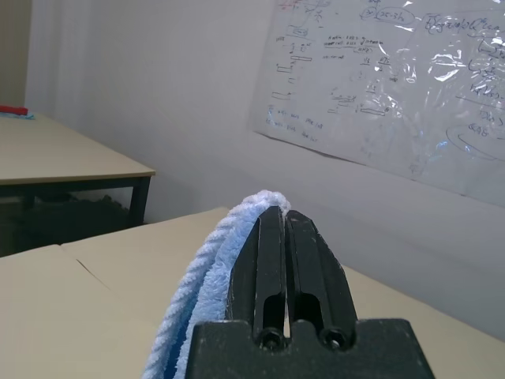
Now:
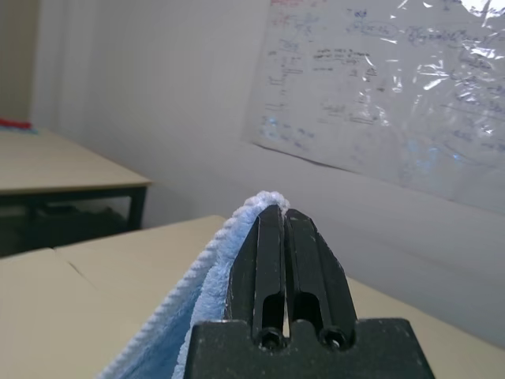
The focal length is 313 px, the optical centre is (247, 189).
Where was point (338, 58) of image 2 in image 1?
[349, 46]
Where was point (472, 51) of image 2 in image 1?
[492, 41]
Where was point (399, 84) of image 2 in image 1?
[413, 75]
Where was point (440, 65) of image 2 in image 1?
[458, 55]
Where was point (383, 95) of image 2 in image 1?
[396, 85]
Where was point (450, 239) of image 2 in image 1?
[460, 234]
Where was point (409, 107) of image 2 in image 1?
[422, 99]
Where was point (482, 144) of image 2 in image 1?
[498, 138]
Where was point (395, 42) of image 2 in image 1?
[411, 29]
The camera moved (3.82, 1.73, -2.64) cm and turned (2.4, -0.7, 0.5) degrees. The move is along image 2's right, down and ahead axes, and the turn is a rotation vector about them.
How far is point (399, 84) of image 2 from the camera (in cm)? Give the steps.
In image 1: (413, 75)
Lens distortion: small
With the camera's turn undone = (413, 75) rotated by (-2.4, 0.7, -0.5) degrees = (415, 88)
Disparity in x = 415 - 399 = 16 px
Pixels from centre = 415 - 247 = 168 px
Depth = (focal length × move right - pixels from centre × move ahead) / disparity = (313 × 3.82 - 168 × (-2.64)) / 16 = (1195.66 - (-443.52)) / 16 = 1639.18 / 16 = 102.4 cm
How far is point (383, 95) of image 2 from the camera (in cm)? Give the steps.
In image 1: (396, 85)
Lens distortion: small
With the camera's turn undone = (396, 85) rotated by (-2.4, 0.7, -0.5) degrees = (398, 98)
Disparity in x = 398 - 383 = 15 px
Pixels from centre = 398 - 247 = 151 px
Depth = (focal length × move right - pixels from centre × move ahead) / disparity = (313 × 3.82 - 151 × (-2.64)) / 15 = (1195.66 - (-398.64)) / 15 = 1594.3 / 15 = 106.3 cm
